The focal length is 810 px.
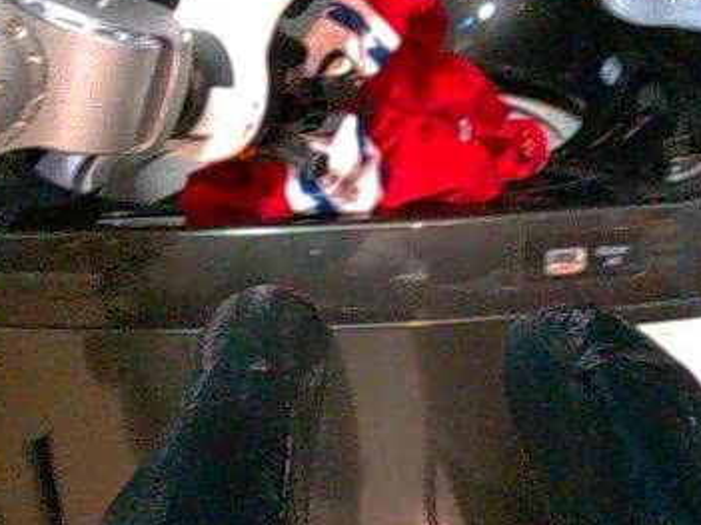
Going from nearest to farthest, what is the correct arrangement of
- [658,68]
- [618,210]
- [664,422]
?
[664,422] < [618,210] < [658,68]

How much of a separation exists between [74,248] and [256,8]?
15.0cm

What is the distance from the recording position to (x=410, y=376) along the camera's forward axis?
40.4 centimetres

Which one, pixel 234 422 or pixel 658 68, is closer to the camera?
pixel 234 422

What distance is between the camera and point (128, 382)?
42.6 cm

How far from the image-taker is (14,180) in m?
0.47

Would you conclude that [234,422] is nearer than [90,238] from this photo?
Yes

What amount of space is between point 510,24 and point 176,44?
0.43 meters

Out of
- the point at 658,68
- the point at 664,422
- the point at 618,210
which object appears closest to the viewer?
the point at 664,422

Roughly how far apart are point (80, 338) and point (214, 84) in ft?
0.54

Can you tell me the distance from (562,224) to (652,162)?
3.52 inches

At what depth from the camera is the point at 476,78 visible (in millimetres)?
437

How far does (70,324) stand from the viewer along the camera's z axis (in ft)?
1.36

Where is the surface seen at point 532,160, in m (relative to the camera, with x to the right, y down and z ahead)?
(0.096, -0.055, 0.433)

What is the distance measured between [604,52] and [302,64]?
0.27 metres

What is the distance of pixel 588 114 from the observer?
1.841 feet

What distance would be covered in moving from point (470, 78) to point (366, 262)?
12.8cm

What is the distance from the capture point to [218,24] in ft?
1.11

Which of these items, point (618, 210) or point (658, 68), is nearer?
point (618, 210)

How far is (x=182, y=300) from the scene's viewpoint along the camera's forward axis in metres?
0.40

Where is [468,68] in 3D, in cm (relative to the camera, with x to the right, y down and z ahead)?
(6.3, -10.5, 43.8)

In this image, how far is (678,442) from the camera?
0.07 m

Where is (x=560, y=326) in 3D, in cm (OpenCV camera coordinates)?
(2.3, 0.7, 9.0)
